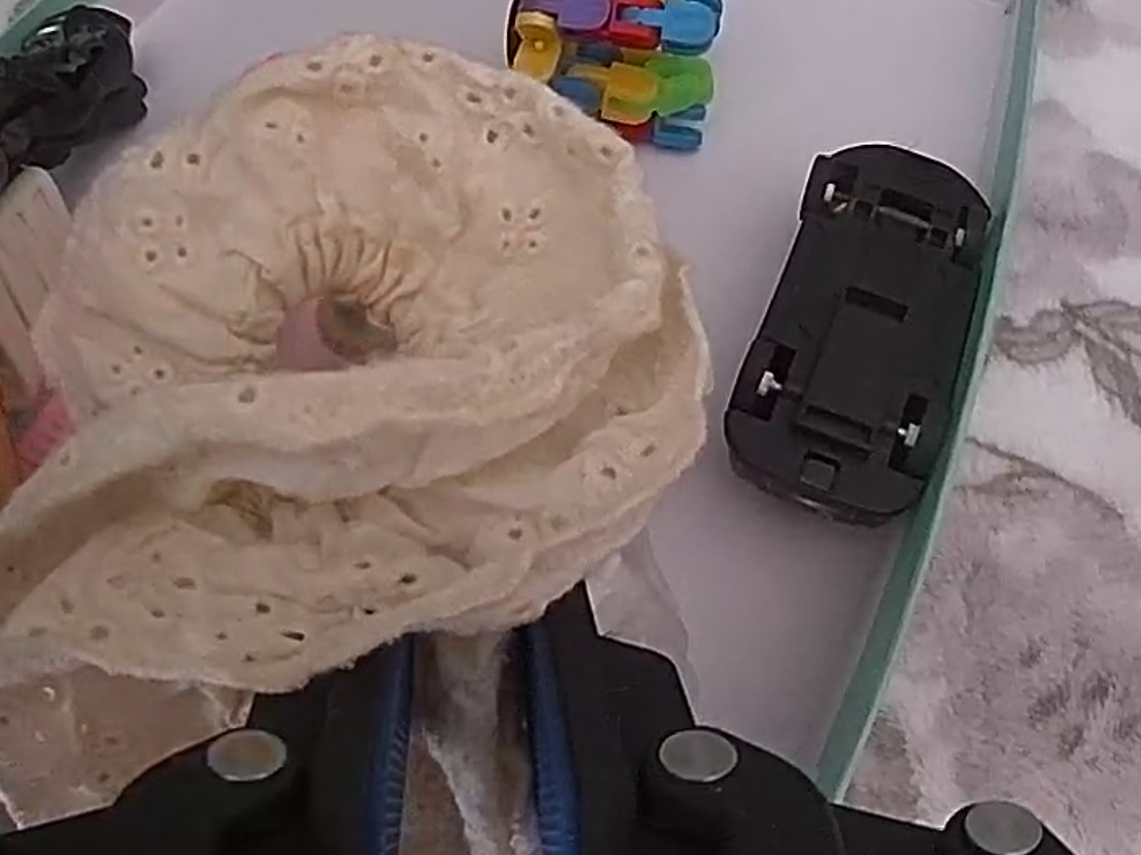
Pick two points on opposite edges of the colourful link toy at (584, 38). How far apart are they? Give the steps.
Physical size ≈ 4.3 cm
Edge pixels: (511, 21), (710, 68)
Size in pixels = √((710 − 511)² + (68 − 21)²) = 204 px
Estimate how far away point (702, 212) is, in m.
0.201
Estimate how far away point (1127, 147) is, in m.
0.198
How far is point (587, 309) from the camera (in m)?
0.100
